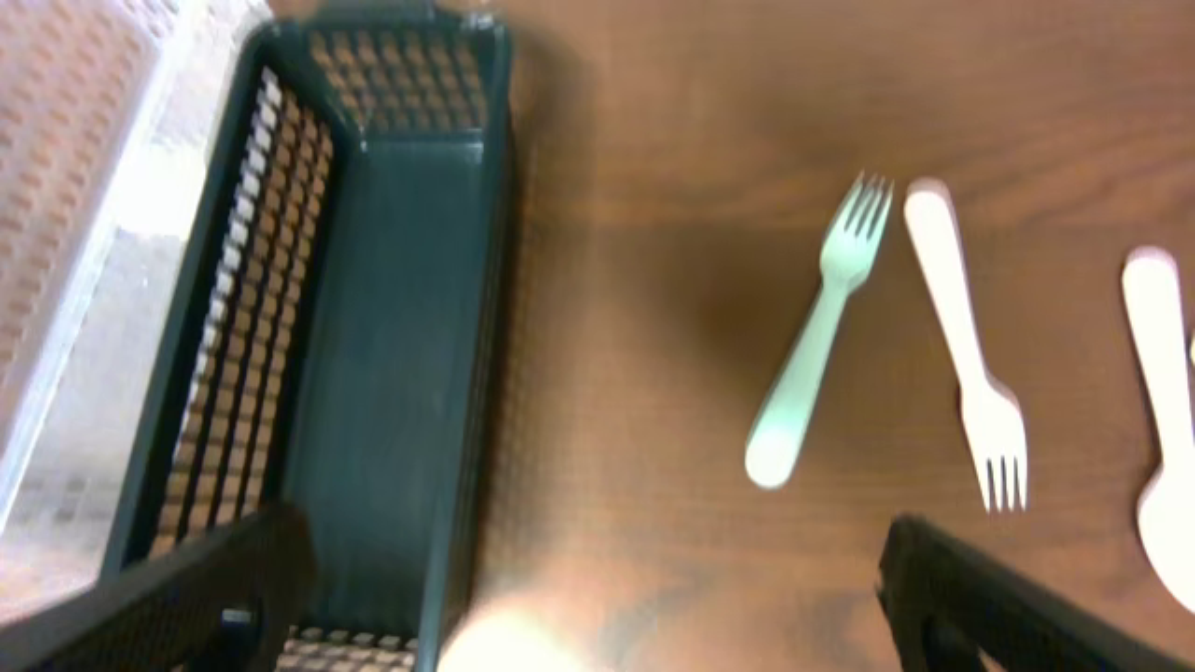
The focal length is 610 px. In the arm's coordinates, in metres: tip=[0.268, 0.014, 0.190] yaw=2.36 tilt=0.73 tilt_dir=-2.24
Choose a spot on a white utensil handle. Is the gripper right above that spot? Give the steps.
White utensil handle: at (1151, 271)
Where the gripper would land: (635, 533)
Offset right in the image ≈ 0.254 m
Offset up in the image ≈ 0.123 m
Image right, in the arm's axes = (cos(yaw), sin(yaw)) = (cos(2.36), sin(2.36)) = (-0.710, 0.704)
Image up, in the arm's axes = (-sin(yaw), cos(yaw)) = (-0.704, -0.710)
Move = offset right * image right + offset up * image up = 0.254 * (-0.710, 0.704) + 0.123 * (-0.704, -0.710) = (-0.267, 0.091) m
Target = tip + move = (0.268, 0.014) + (-0.267, 0.091) = (0.001, 0.105) m
Distance to move = sqrt((-0.267)^2 + 0.091^2) = 0.282 m
Lined up (within 0.02 m)? 0.282 >= 0.02, so no
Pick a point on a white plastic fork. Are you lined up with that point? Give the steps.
White plastic fork: at (994, 422)
Where the gripper would land: (635, 533)
Offset right in the image ≈ 0.169 m
Offset up in the image ≈ 0.050 m
Image right, in the arm's axes = (cos(yaw), sin(yaw)) = (cos(2.36), sin(2.36)) = (-0.710, 0.704)
Image up, in the arm's axes = (-sin(yaw), cos(yaw)) = (-0.704, -0.710)
Move = offset right * image right + offset up * image up = 0.169 * (-0.710, 0.704) + 0.050 * (-0.704, -0.710) = (-0.155, 0.083) m
Target = tip + move = (0.268, 0.014) + (-0.155, 0.083) = (0.113, 0.097) m
Distance to move = sqrt((-0.155)^2 + 0.083^2) = 0.176 m
Lined up (within 0.02 m)? 0.176 >= 0.02, so no
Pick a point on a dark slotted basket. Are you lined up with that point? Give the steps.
Dark slotted basket: at (312, 411)
Where the gripper would land: (635, 533)
Offset right in the image ≈ -0.169 m
Offset up in the image ≈ 0.059 m
Image right, in the arm's axes = (cos(yaw), sin(yaw)) = (cos(2.36), sin(2.36)) = (-0.710, 0.704)
Image up, in the arm's axes = (-sin(yaw), cos(yaw)) = (-0.704, -0.710)
Move = offset right * image right + offset up * image up = -0.169 * (-0.710, 0.704) + 0.059 * (-0.704, -0.710) = (0.078, -0.161) m
Target = tip + move = (0.268, 0.014) + (0.078, -0.161) = (0.346, -0.147) m
Distance to move = sqrt(0.078^2 + (-0.161)^2) = 0.179 m
Lined up (within 0.02 m)? 0.179 >= 0.02, so no
